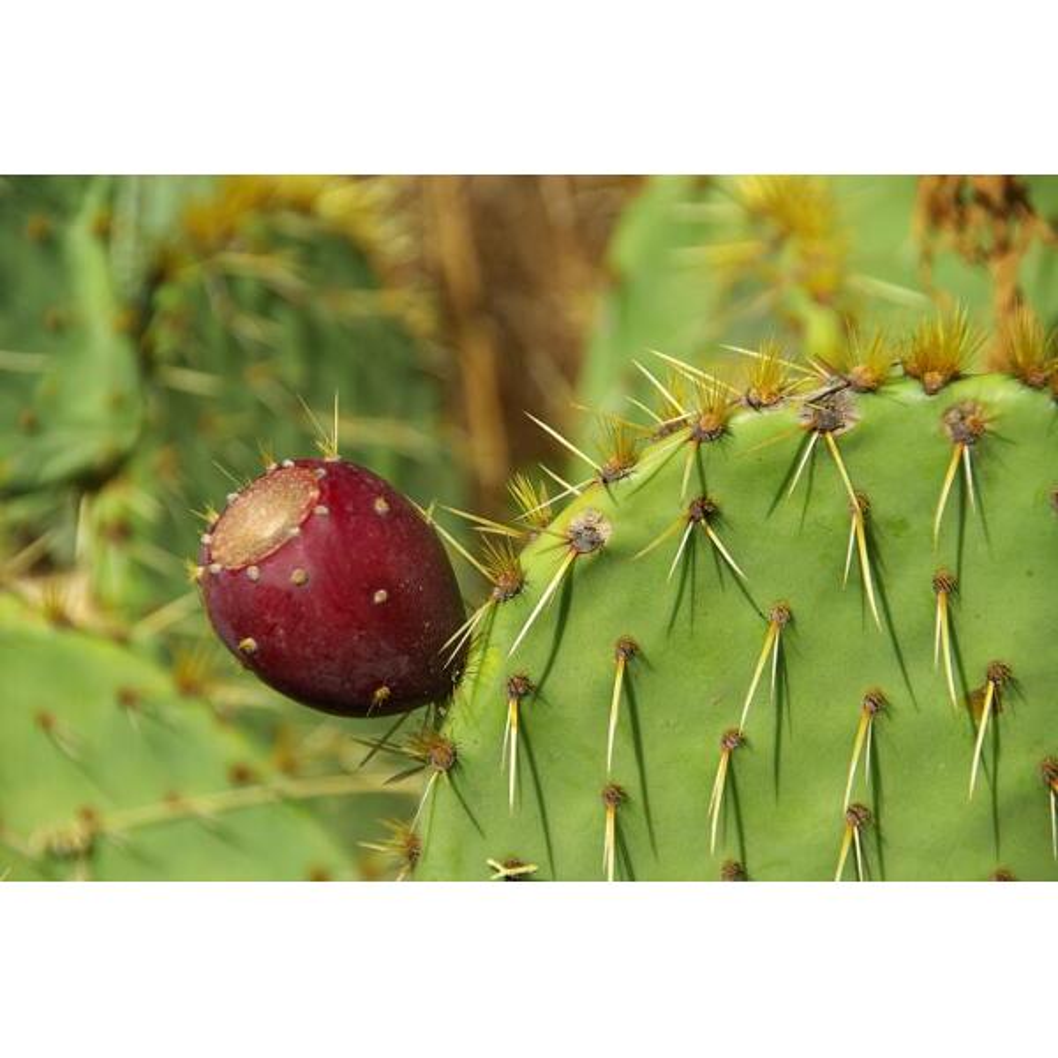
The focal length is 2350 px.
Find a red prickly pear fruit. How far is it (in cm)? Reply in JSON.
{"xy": [334, 589], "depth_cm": 45.1}
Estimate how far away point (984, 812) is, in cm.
48.2
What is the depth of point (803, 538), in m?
0.460
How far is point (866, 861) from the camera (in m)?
0.486
